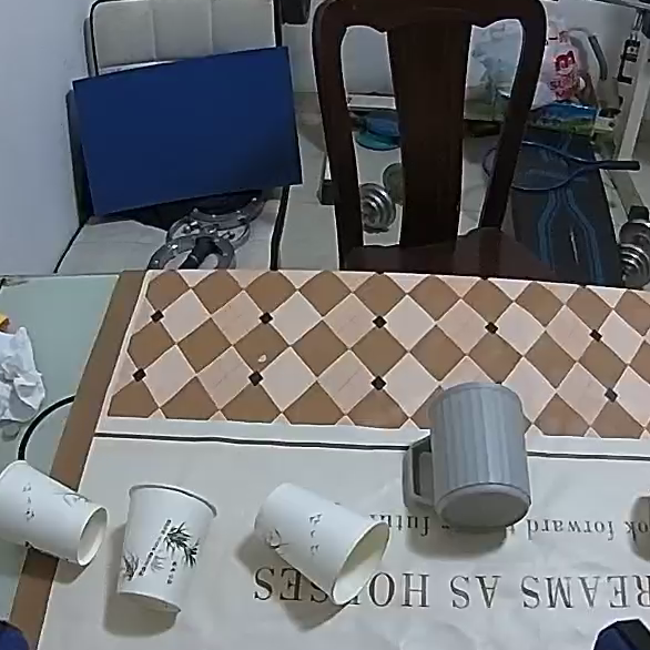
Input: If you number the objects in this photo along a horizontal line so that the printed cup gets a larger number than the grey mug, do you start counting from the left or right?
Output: Right
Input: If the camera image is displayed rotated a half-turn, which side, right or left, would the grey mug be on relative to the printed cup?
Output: Left
